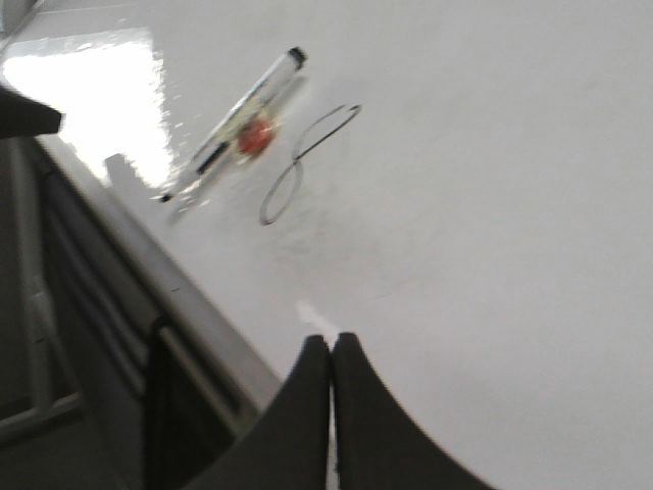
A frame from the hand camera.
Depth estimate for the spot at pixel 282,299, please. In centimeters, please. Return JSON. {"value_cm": 29}
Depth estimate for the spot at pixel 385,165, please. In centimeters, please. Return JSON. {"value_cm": 30}
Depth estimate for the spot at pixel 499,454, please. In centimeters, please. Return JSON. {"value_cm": 21}
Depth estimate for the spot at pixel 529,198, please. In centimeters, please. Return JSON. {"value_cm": 24}
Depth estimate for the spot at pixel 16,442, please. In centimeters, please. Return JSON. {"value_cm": 123}
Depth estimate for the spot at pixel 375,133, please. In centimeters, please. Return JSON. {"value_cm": 31}
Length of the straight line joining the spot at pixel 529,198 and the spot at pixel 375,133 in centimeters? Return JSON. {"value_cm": 11}
